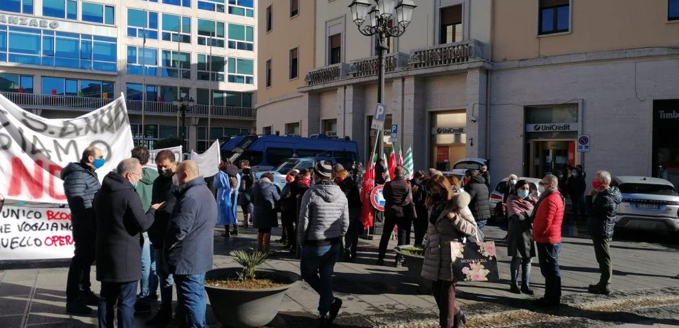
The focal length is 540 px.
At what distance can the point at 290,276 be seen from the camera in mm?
5658

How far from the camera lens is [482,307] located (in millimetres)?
6604

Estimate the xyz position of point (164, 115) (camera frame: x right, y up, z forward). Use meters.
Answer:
(-14.74, 4.09, 45.64)

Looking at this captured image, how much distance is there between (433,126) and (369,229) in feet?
47.2

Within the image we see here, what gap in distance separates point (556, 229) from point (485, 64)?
54.8 ft

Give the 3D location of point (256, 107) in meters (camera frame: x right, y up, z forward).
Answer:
(-6.19, 4.21, 40.32)

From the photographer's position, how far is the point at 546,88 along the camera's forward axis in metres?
21.3

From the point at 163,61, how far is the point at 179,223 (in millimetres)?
44650

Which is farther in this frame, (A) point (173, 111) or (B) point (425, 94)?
(A) point (173, 111)

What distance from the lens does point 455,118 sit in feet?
80.1

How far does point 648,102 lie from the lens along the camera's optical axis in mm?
18798

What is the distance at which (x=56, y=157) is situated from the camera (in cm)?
716

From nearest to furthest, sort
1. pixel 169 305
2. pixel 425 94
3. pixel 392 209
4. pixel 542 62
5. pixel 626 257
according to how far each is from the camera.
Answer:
pixel 169 305, pixel 392 209, pixel 626 257, pixel 542 62, pixel 425 94

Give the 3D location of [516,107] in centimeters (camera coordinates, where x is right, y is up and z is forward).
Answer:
(724, 231, 2215)

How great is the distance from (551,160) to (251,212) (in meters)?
13.1

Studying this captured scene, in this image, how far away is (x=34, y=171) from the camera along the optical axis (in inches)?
277

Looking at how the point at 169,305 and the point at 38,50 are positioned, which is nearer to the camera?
the point at 169,305

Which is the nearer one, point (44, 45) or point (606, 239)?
point (606, 239)

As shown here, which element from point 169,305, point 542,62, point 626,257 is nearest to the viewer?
point 169,305

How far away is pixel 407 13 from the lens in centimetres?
1207

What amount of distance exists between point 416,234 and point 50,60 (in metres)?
40.6

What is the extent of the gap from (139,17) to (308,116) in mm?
21830

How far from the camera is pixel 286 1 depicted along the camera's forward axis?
35748mm
